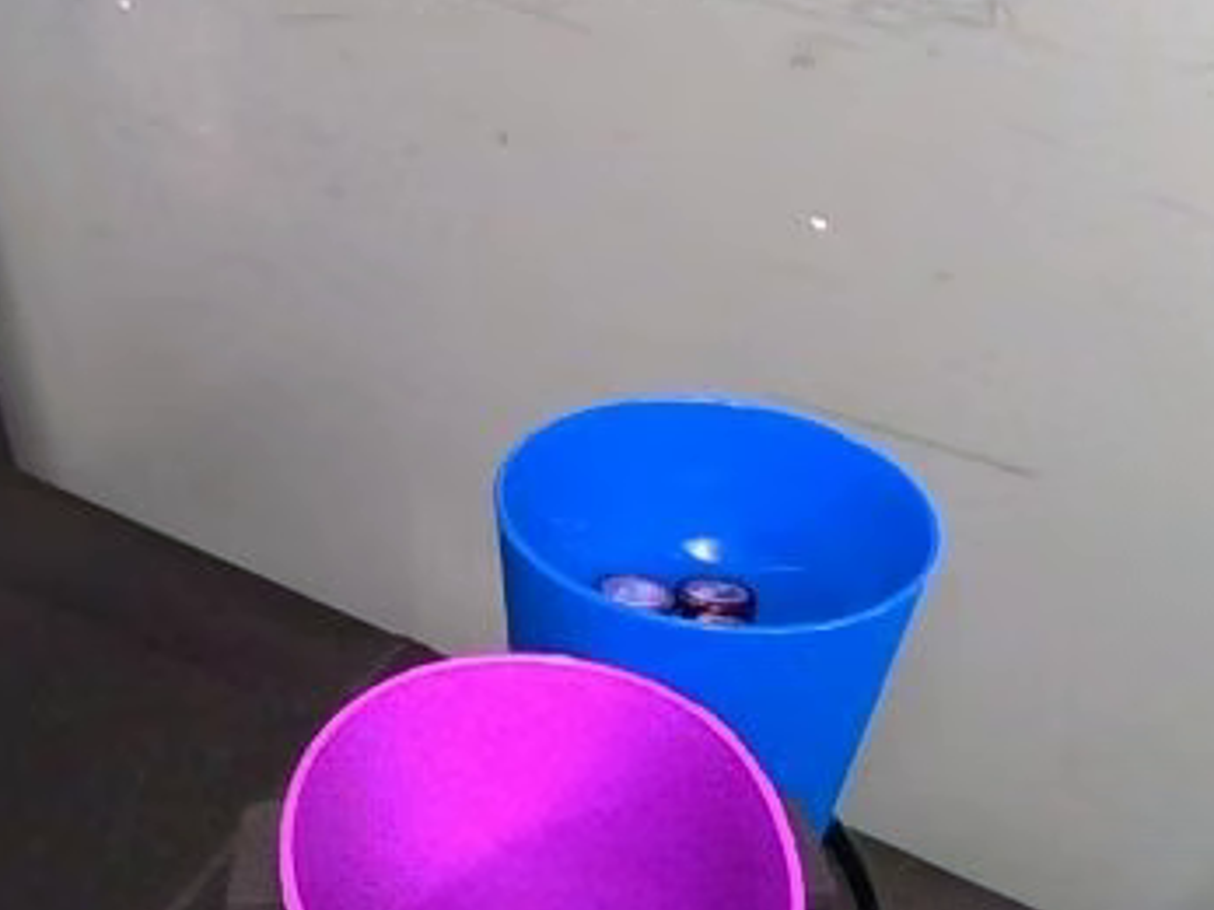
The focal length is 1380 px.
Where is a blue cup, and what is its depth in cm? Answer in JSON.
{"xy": [669, 491], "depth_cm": 23.1}
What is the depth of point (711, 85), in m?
0.583
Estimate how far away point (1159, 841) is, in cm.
63.2
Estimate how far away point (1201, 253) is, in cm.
50.0
